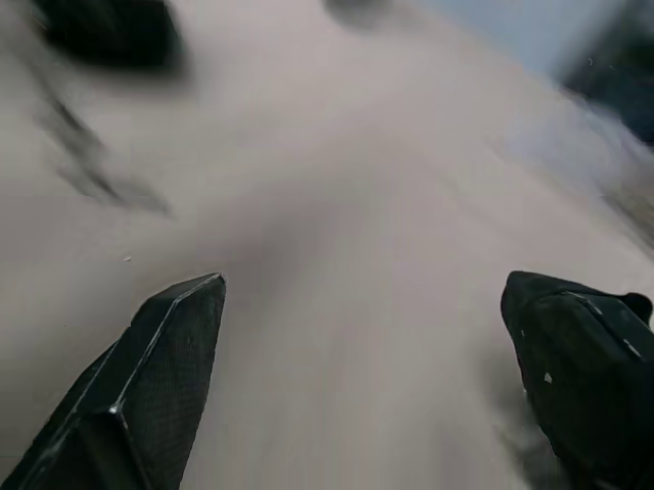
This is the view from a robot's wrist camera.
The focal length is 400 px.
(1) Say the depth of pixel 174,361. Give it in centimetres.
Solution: ~7.0cm
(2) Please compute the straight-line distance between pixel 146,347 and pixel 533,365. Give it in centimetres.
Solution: ~7.3cm
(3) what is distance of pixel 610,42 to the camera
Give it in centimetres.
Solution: ~87.5cm
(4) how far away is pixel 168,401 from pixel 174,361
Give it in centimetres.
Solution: ~0.7cm
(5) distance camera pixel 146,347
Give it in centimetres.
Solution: ~6.3cm
